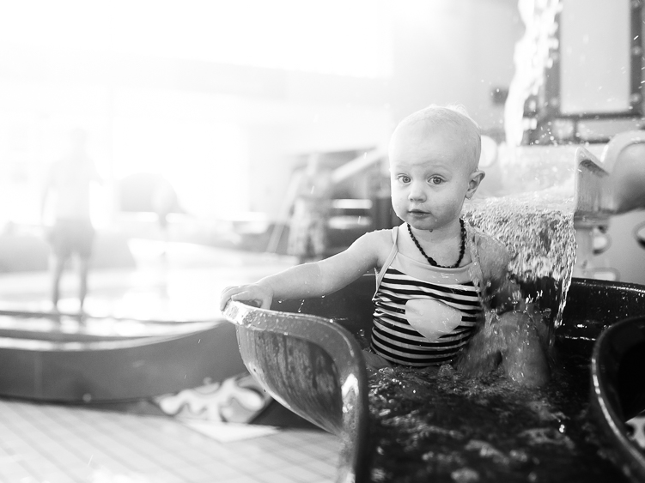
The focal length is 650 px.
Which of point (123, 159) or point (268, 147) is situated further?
point (268, 147)

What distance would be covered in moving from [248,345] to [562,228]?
2.50 feet

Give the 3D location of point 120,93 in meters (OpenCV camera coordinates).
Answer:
(-2.48, -1.83, 8.00)

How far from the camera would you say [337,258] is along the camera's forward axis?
1118 mm

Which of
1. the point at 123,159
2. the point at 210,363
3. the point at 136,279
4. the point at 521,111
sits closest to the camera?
the point at 210,363

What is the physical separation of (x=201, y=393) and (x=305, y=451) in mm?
572

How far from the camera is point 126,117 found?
9.67 meters

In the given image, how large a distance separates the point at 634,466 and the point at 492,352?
0.46 m

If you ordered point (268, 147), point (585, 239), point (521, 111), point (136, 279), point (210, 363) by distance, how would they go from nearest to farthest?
point (585, 239)
point (210, 363)
point (521, 111)
point (136, 279)
point (268, 147)

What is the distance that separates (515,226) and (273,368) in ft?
2.39

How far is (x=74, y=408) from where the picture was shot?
9.18ft

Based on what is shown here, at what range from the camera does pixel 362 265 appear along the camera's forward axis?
114 cm

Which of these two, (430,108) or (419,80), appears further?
(419,80)

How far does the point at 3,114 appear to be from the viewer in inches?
306

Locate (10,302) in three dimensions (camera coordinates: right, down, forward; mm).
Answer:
(-2113, 413, 4464)

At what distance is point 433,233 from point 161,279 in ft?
16.9

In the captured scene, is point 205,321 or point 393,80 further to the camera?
point 393,80

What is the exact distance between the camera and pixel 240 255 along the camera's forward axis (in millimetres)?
8629

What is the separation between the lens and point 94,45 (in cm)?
590

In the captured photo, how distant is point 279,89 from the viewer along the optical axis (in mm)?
6784

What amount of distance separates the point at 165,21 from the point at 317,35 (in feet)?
6.04

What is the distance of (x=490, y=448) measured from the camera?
2.20 feet

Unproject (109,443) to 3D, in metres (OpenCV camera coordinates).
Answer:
(-0.77, 0.73, 2.36)
